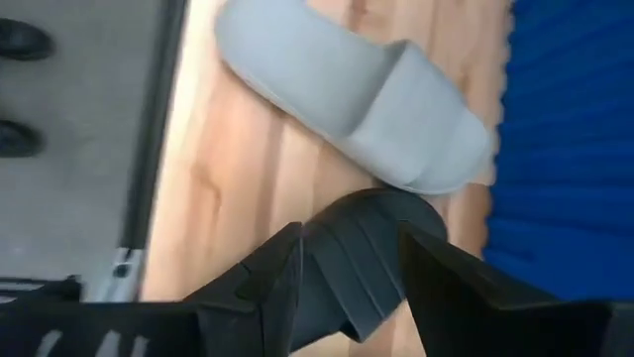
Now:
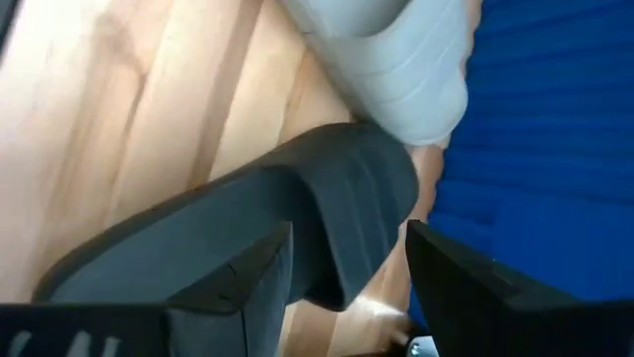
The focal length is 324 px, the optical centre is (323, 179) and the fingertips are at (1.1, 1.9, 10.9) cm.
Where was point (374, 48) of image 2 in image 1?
[355, 142]
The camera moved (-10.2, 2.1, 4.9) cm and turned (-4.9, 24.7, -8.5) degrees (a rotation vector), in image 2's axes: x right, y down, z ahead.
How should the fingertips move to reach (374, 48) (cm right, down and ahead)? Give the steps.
Same point in image 1: (355, 142)
Lens distortion: small
Corrected for the turn = (355, 142) rotated by (4.9, -24.7, 8.5) degrees = (219, 105)
Shift in x = 219 − 374 = -155 px
Pixels from centre = 219 − 323 = -104 px
Depth = (focal length × move right − pixels from centre × move ahead) ÷ shift = (324 × (-10.2) − (-104) × 4.9) ÷ (-155) = (-3304.8 − (-509.6)) ÷ (-155) = -2795.2 ÷ (-155) = 18.0 cm
Right of the camera = (x − centre x) × depth ÷ focal length = (374 − 323) × 18.0 ÷ 324 = 2.8 cm
Down from the camera = (y − centre y) × depth ÷ focal length = (48 − 179) × 18.0 ÷ 324 = -7.3 cm
Offset = (right, down, depth) − fingertips = (2.8, -7.3, 18.0) − (1.1, 1.9, 10.9) = (1.7, -9.2, 7.1) cm
Is that point where the fingertips would close? no
